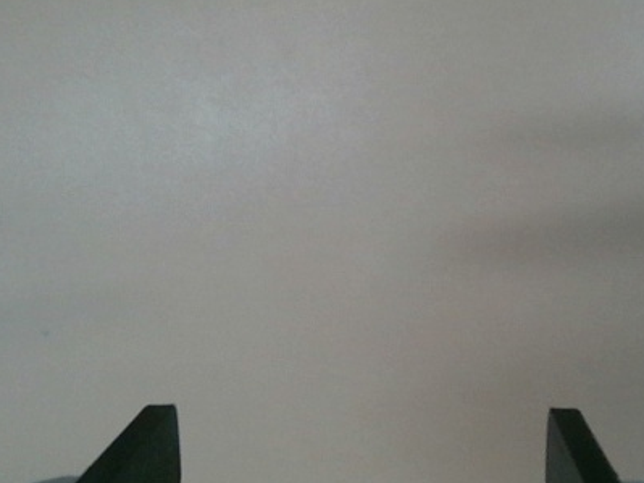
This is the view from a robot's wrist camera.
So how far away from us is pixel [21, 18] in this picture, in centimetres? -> About 56.3 centimetres
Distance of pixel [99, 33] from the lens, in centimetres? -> About 55.2 centimetres
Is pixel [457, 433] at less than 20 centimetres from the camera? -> No
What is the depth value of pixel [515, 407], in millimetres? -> About 551 millimetres
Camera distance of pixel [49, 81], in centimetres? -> About 56.9 centimetres
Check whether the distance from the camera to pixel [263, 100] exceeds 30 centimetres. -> Yes
